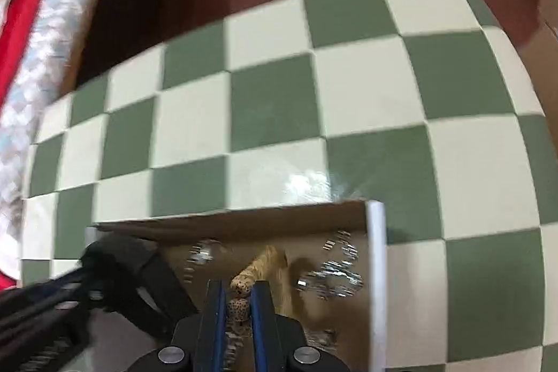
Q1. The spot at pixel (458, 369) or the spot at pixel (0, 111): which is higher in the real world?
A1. spot at pixel (0, 111)

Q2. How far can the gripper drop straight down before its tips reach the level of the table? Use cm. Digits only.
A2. 9.6

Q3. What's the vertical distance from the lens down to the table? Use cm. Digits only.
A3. 21.8

